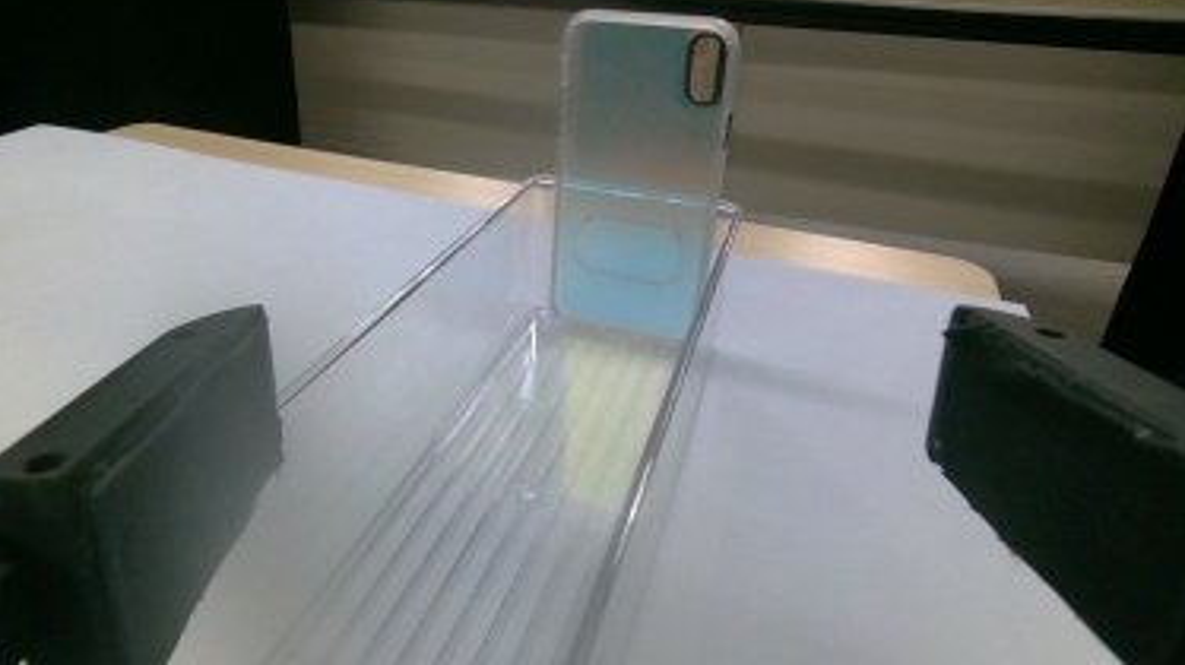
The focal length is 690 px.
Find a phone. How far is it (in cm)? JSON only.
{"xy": [647, 61], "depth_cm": 28.2}
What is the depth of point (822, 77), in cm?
139.0
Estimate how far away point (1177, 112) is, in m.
1.230
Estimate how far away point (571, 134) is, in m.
0.308
